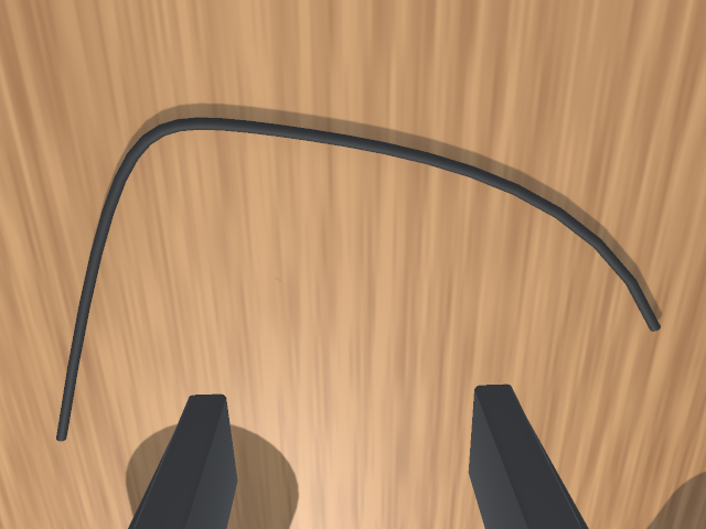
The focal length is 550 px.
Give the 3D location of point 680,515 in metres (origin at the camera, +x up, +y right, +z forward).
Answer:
(-0.133, 0.173, 0.290)

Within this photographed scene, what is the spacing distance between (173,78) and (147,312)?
103 mm

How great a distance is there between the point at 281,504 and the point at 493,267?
0.553 feet

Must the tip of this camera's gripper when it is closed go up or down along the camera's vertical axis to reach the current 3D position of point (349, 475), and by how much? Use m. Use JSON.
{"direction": "down", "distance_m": 0.070}

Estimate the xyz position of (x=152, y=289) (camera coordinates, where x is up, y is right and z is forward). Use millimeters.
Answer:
(-11, -88, 241)

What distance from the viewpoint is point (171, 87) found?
0.683 ft

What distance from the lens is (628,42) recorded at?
200 millimetres

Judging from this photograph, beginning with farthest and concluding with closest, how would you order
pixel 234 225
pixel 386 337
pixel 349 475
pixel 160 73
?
pixel 349 475 → pixel 386 337 → pixel 234 225 → pixel 160 73

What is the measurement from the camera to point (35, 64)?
8.09 inches

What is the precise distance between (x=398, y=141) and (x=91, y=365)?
6.91 inches

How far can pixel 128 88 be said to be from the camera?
0.684 feet

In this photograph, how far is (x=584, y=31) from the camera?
0.653ft

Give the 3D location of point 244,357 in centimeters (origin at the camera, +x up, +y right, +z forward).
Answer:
(-4.3, -5.1, 25.5)

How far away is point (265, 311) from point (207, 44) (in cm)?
11.2

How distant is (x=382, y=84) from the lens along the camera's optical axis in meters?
0.207

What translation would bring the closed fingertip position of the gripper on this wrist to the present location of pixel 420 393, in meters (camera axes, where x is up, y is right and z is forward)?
(-0.023, 0.033, 0.137)

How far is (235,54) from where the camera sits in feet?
0.667

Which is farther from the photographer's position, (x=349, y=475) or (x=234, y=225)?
(x=349, y=475)

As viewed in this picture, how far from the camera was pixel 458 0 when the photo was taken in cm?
19.6

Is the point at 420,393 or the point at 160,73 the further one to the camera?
the point at 420,393

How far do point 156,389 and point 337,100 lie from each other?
0.525ft

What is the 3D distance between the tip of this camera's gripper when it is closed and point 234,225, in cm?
12.8

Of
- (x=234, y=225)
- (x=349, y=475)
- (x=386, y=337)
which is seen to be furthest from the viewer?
(x=349, y=475)

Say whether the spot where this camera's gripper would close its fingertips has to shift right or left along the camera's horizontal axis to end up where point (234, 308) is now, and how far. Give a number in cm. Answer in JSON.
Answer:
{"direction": "left", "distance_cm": 5.3}

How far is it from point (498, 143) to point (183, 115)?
0.123 meters

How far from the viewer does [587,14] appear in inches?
7.76

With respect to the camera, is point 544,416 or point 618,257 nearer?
point 618,257
